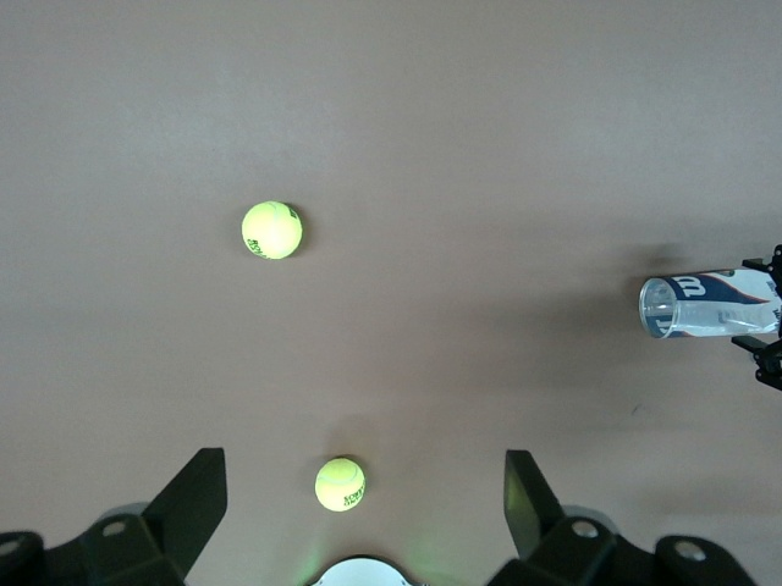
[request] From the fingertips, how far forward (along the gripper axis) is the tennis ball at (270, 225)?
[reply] 0.381 meters.
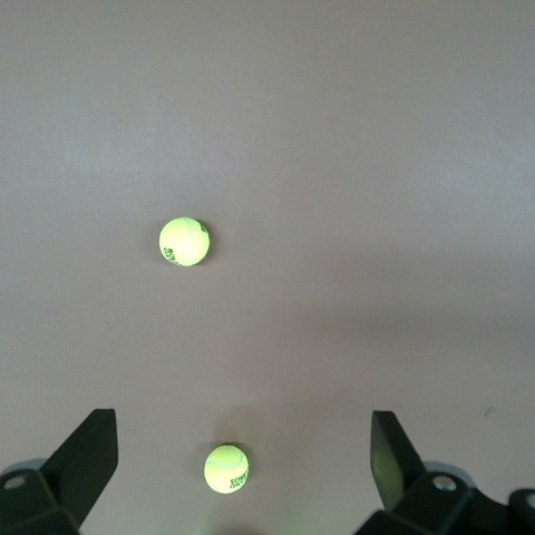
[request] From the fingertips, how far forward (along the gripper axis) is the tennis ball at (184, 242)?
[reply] 0.422 meters.
